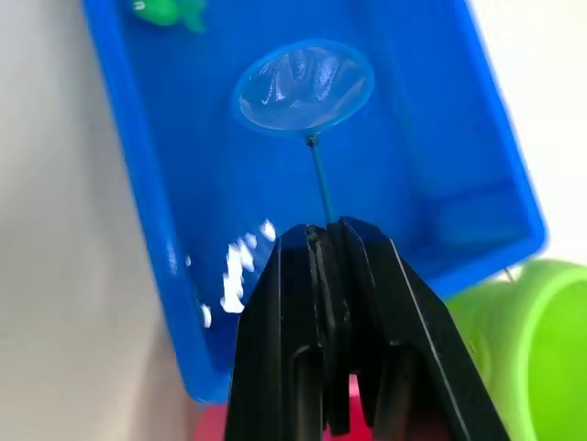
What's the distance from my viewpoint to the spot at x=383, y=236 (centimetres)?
7.5 centimeters
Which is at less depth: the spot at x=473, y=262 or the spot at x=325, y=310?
the spot at x=325, y=310
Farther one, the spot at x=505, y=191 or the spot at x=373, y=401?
the spot at x=505, y=191
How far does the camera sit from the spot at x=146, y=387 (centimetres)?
17.5 centimeters
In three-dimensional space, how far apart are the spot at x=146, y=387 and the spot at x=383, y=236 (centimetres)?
15.7 centimeters
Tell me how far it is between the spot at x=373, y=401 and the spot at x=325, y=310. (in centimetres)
1.7 centimeters
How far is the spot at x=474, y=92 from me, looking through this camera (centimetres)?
19.7 centimeters
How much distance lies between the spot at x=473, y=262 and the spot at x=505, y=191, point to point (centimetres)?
4.9 centimeters
